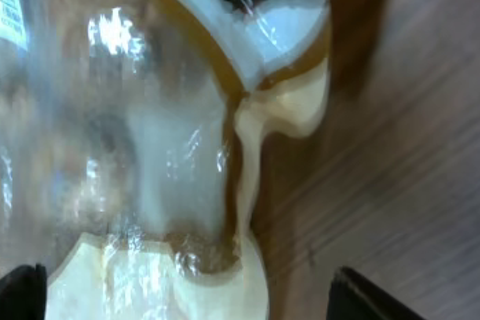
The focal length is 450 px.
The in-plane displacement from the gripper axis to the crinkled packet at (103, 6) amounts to 2cm left and 5cm up.
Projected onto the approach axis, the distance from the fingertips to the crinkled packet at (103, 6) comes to 4cm.
